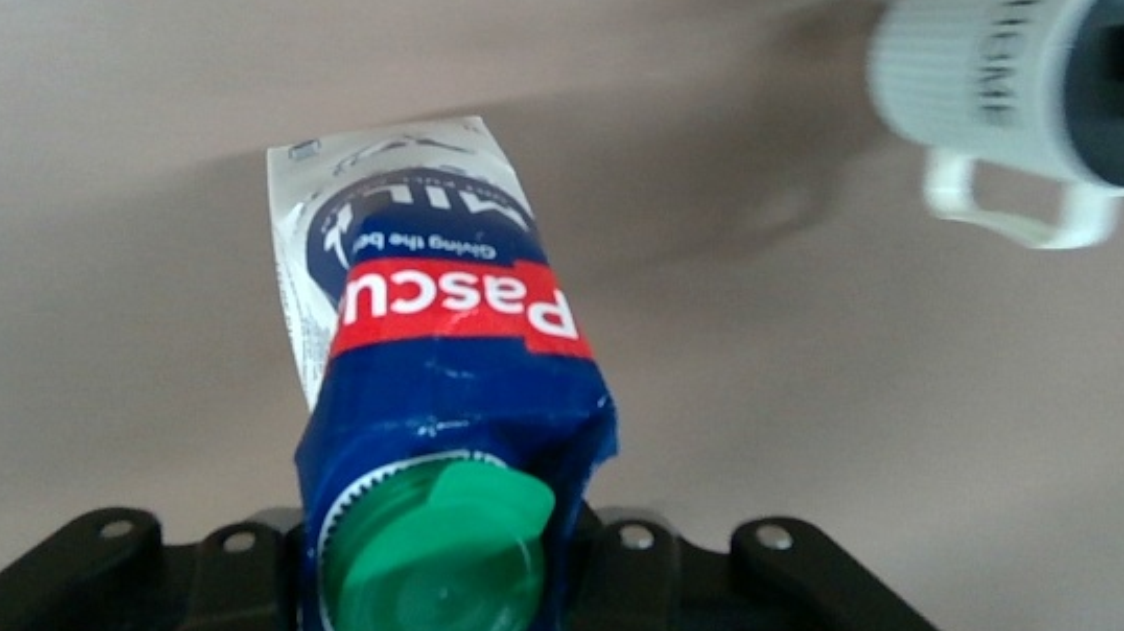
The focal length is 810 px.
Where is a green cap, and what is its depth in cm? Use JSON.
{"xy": [431, 561], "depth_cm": 10.8}
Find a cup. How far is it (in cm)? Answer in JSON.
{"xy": [1049, 69], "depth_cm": 25.2}
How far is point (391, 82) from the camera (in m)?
0.348
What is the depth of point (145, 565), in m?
0.108
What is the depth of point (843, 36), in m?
0.383
